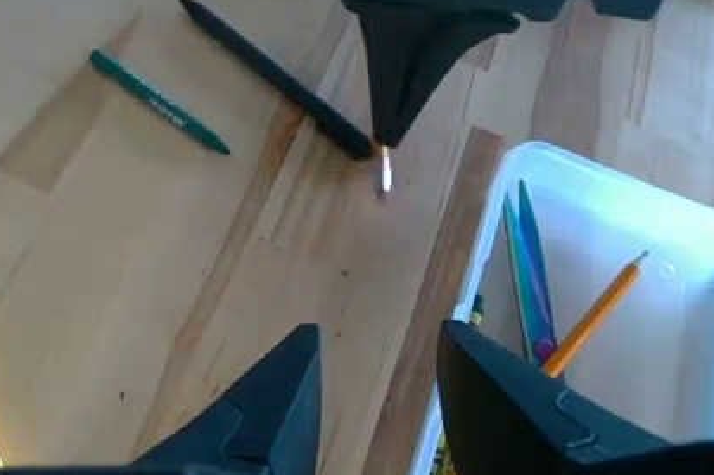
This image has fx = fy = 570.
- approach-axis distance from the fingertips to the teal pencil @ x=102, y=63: 8.2 inches
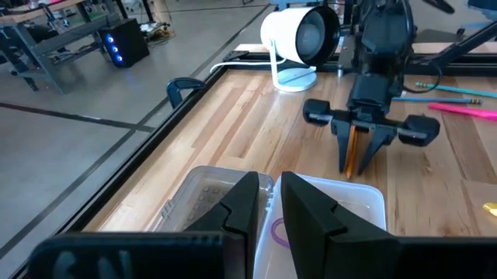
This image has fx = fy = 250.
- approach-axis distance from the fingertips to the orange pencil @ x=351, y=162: 10.0 inches
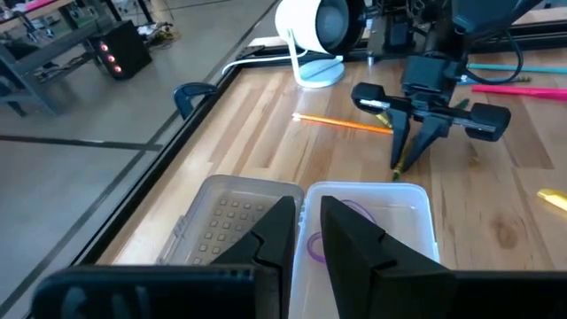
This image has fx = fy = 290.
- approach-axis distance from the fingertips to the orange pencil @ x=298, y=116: 16.6 inches
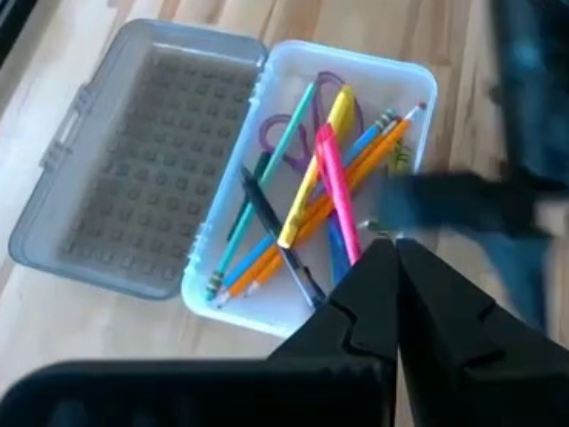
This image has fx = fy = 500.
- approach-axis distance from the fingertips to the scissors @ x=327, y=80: 12.6 inches
